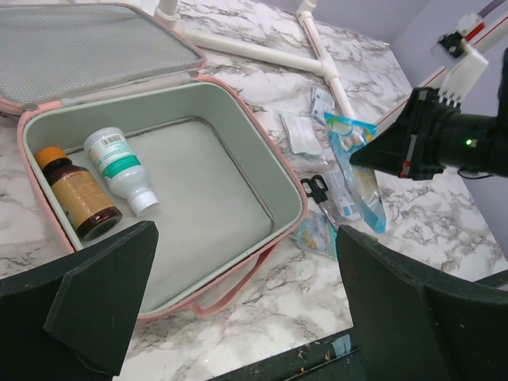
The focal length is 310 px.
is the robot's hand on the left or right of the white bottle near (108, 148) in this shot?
Right
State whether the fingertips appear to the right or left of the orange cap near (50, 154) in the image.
Right
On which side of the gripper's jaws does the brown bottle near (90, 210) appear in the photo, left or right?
Left
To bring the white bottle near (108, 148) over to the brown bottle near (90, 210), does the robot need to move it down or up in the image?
Down
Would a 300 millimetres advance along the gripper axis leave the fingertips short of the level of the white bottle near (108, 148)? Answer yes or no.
No
